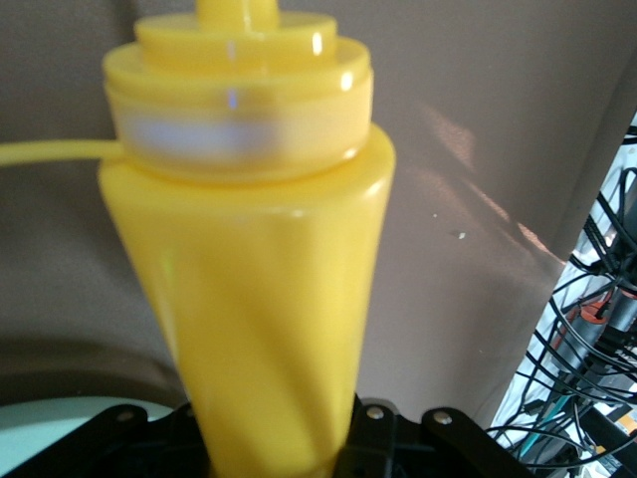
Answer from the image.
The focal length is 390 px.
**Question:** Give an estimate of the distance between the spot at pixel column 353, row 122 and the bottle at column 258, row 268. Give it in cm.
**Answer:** About 10.3 centimeters

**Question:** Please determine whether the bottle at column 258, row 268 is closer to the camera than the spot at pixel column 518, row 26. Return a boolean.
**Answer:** True

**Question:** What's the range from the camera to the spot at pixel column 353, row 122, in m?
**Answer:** About 0.172 meters

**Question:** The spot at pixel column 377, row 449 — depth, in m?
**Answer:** About 0.093 meters

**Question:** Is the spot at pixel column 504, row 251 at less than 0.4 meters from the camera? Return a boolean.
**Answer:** True

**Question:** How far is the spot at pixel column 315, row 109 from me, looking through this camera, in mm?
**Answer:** About 146 millimeters

